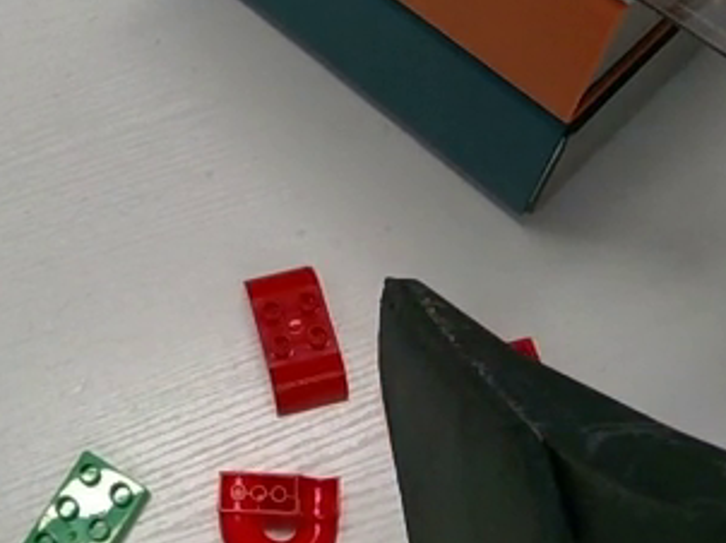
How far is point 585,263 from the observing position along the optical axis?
17.81 inches

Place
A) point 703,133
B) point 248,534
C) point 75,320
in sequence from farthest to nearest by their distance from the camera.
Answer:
point 703,133
point 75,320
point 248,534

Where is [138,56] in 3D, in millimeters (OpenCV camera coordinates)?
(-118, -113, 481)

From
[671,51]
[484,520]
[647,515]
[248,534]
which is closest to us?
[647,515]

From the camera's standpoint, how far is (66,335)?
16.45 inches

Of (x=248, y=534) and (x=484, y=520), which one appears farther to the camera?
(x=248, y=534)

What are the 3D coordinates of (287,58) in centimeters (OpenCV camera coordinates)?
(-3.9, -11.1, 48.6)

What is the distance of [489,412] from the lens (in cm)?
9.8

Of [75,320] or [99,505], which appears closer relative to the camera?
[99,505]

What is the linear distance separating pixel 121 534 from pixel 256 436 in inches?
2.72

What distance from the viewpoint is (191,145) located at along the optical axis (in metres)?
0.46

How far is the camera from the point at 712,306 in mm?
449

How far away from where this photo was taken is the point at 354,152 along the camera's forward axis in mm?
467

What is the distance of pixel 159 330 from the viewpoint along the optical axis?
42.3 cm

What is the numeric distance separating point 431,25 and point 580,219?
126 millimetres

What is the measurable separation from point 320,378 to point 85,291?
0.12 metres

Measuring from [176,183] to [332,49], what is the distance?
0.332 feet

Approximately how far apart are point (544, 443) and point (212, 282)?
0.36 meters

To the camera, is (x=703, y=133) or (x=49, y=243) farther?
(x=703, y=133)

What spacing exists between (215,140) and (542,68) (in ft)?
0.57

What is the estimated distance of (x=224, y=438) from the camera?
40.7cm

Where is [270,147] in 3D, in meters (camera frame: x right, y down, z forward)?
(-0.046, -0.061, 0.464)

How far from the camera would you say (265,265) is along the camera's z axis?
0.44m
